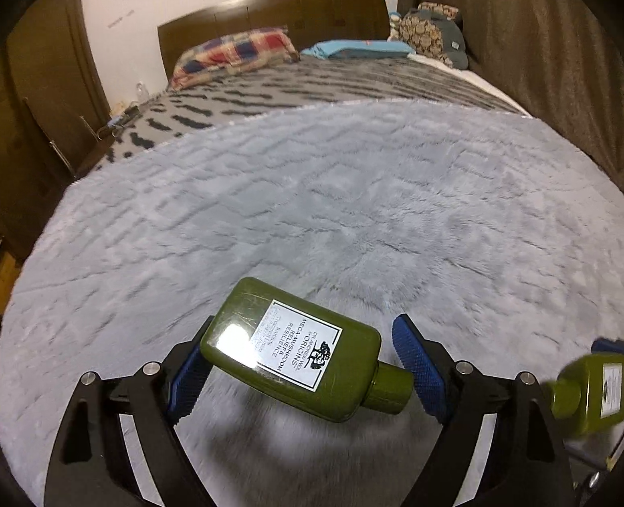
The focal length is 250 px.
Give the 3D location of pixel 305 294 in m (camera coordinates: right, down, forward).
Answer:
(-0.005, 0.030, 0.180)

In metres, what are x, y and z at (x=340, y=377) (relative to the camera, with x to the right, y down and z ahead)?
(0.010, 0.043, 0.078)

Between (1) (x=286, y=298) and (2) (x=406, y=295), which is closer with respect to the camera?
(1) (x=286, y=298)

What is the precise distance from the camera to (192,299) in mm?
182

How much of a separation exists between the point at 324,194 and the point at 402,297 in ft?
0.435

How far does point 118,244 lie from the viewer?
0.230m

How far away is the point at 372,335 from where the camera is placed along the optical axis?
0.288ft

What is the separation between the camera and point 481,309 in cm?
15.4

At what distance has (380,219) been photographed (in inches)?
8.71

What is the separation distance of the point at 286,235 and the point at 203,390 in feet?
0.479

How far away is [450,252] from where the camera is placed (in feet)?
0.621

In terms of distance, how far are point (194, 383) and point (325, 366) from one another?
0.050m

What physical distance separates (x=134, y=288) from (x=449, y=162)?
1.272ft

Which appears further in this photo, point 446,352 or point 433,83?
point 433,83

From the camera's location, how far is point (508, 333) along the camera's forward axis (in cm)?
13.7

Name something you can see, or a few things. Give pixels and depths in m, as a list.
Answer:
- grey fluffy blanket (308, 194): 0.253 m
- checked pillow (237, 50): 0.843 m
- blue pillow (360, 49): 0.900 m

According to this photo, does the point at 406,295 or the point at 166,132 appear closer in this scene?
the point at 406,295

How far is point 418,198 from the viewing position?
23.3cm
